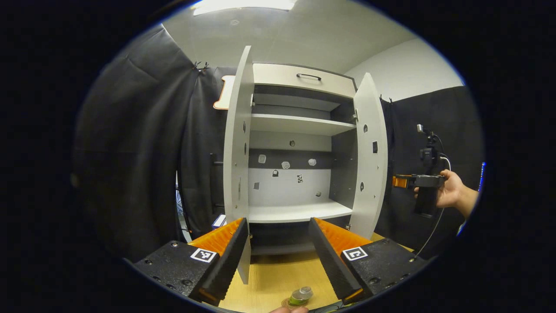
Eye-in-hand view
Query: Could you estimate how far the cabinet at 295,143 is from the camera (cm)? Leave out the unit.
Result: 77.3
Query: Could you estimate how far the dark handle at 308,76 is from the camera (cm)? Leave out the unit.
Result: 51.3
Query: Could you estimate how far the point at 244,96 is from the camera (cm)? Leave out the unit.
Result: 29.3
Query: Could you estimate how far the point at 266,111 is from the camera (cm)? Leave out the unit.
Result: 75.6
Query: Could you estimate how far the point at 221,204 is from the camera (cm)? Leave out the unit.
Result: 78.9
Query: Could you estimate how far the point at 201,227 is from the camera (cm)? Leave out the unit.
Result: 73.9
